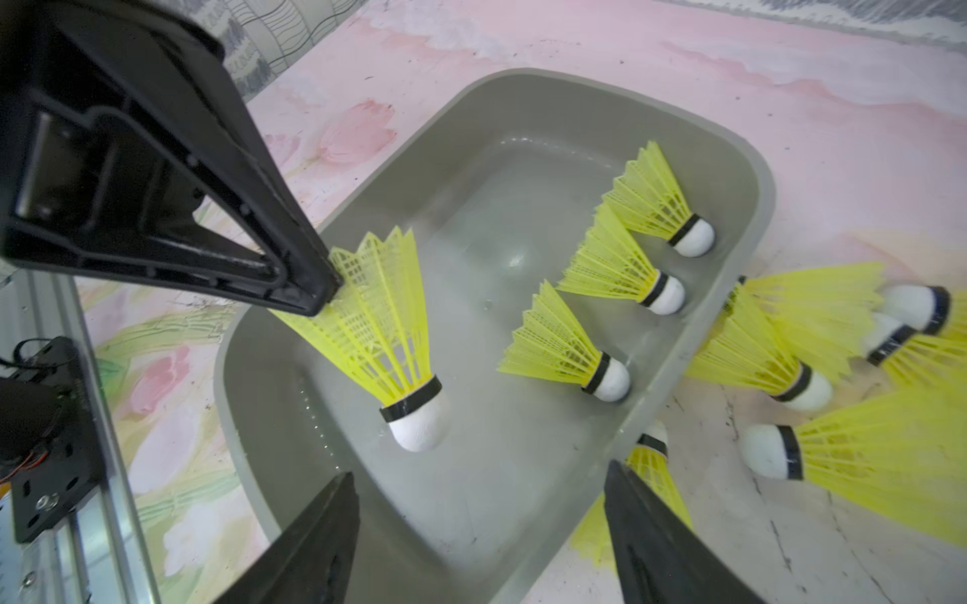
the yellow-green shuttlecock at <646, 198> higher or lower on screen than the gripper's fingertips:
Higher
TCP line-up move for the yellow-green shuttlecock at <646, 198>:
Right 11.4cm and up 3.9cm
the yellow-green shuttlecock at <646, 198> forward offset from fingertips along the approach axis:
17.6cm
